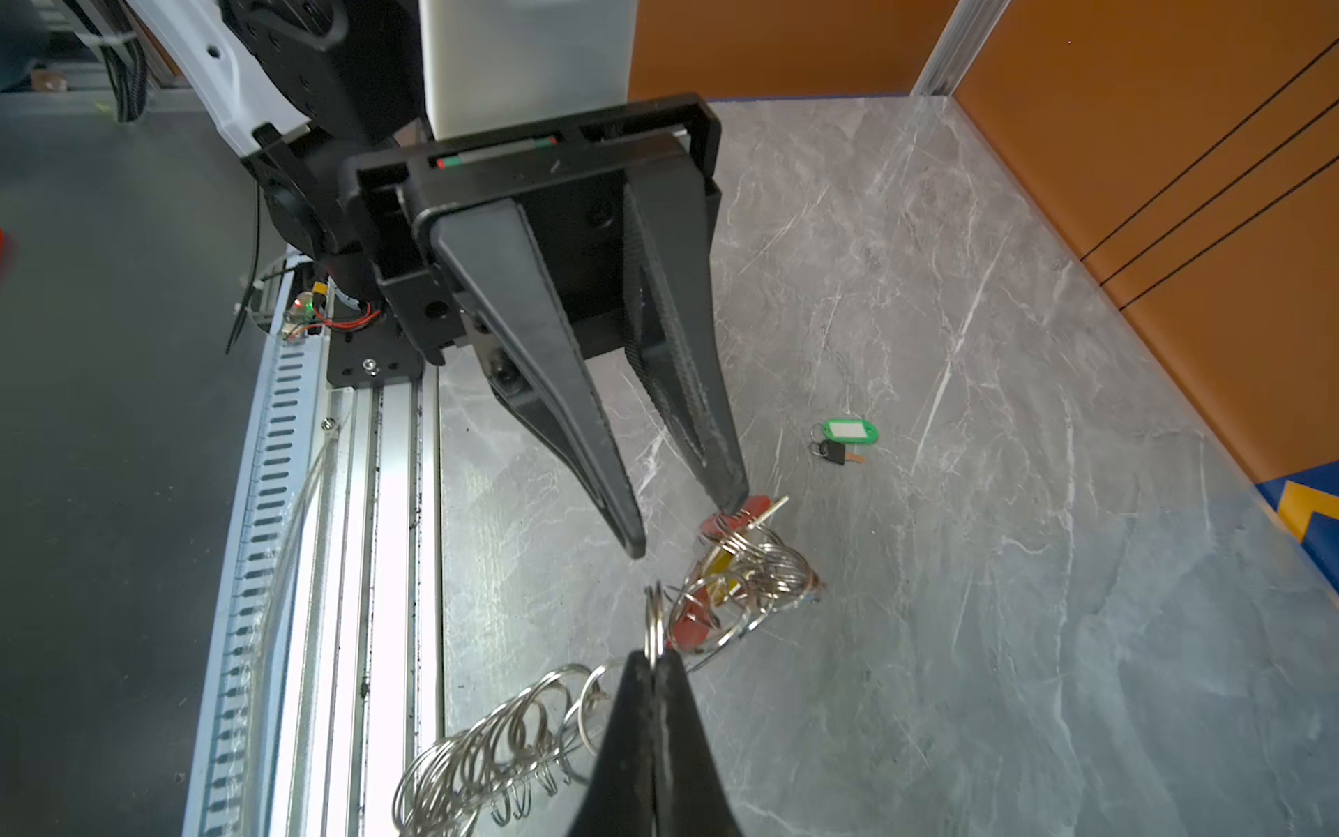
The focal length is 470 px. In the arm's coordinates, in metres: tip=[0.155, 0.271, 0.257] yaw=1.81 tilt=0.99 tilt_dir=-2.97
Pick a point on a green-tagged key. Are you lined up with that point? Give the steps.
Green-tagged key: pixel (848, 433)
Spot straight below the gripper: (608, 683)
Offset right in the image ≈ 0.201 m
Offset up in the image ≈ 0.177 m
Image right, in the arm's axes = (cos(yaw), sin(yaw)) = (cos(1.81), sin(1.81)) = (-0.237, 0.972)
Image up, in the arm's axes = (-sin(yaw), cos(yaw)) = (-0.972, -0.237)
Move = offset right * image right + offset up * image up = 0.201 * (-0.237, 0.972) + 0.177 * (-0.972, -0.237) = (-0.220, 0.153) m
Goal = tip + move = (0.155, 0.271) + (-0.220, 0.153) = (-0.065, 0.424) m
Distance to move = sqrt((-0.220)^2 + 0.153^2) = 0.268 m
Lined up (within 0.02 m)? 0.268 >= 0.02, so no
